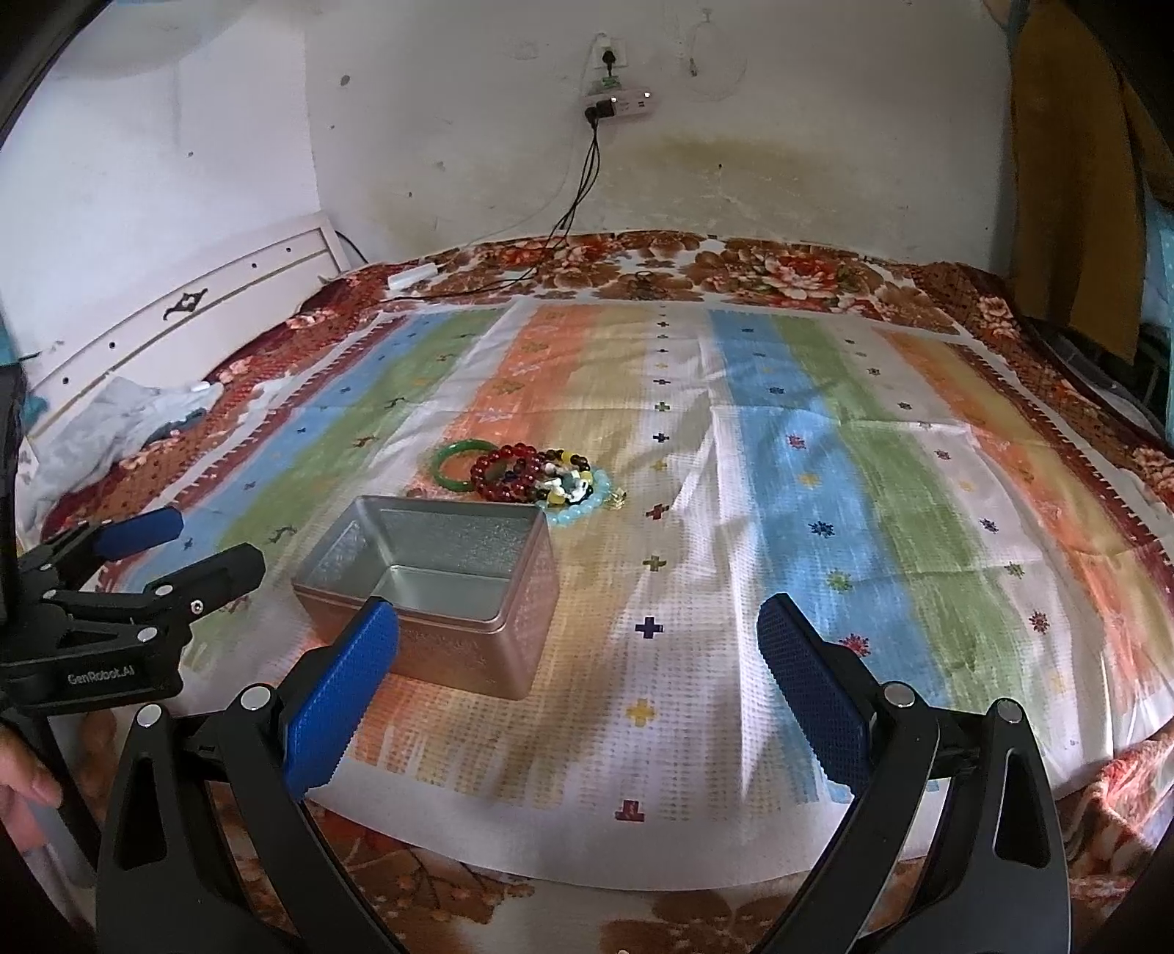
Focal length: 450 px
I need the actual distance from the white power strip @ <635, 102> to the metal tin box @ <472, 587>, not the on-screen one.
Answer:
112.0 centimeters
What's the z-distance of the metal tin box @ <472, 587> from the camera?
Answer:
30.1 centimeters
